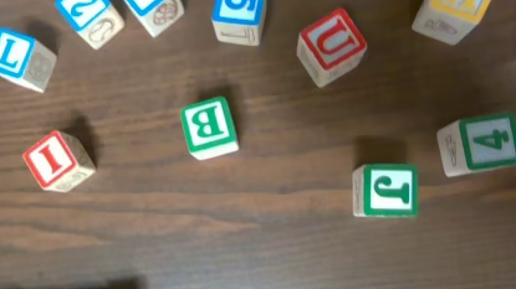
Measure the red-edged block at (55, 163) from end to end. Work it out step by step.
True size ≈ 3.8 cm
Endpoints: (35, 178), (82, 146)
Size in the image = √((82 - 35)² + (178 - 146)²) = 57 px
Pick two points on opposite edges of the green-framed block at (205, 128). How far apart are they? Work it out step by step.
True size ≈ 3.0 cm
Endpoints: (185, 134), (233, 122)
Size in the image = √((233 - 185)² + (134 - 122)²) = 49 px
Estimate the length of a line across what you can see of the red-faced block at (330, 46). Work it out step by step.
True size ≈ 3.6 cm
Endpoints: (315, 22), (346, 71)
Size in the image = √((346 - 315)² + (71 - 22)²) = 58 px
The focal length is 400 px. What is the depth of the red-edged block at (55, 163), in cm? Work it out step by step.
Distance from the camera = focal length × true size / size in the image = 400 × 3.8 / 57 = 26.7 cm
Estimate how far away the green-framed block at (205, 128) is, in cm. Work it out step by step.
Distance from the camera = focal length × true size / size in the image = 400 × 3.0 / 49 = 24.5 cm
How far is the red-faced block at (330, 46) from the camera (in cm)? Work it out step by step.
Distance from the camera = focal length × true size / size in the image = 400 × 3.6 / 58 = 24.8 cm
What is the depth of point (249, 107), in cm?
27.7
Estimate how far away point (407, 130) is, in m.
0.26
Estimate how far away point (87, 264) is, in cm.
28.9
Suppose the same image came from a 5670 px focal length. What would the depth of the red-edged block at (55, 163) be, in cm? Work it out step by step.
Distance from the camera = focal length × true size / size in the image = 5670 × 3.8 / 57 = 378.0 cm
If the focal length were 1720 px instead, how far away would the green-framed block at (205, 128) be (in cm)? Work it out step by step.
Distance from the camera = focal length × true size / size in the image = 1720 × 3.0 / 49 = 105.3 cm
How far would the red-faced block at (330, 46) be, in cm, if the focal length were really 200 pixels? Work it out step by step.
Distance from the camera = focal length × true size / size in the image = 200 × 3.6 / 58 = 12.4 cm
